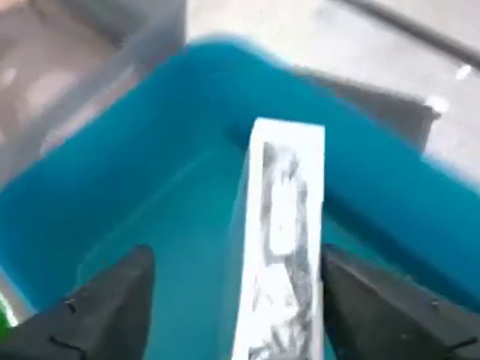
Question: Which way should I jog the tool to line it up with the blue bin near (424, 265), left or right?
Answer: right

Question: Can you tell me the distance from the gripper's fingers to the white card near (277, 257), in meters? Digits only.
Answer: 0.016

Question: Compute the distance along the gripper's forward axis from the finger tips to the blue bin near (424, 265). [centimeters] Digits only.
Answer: 5.0

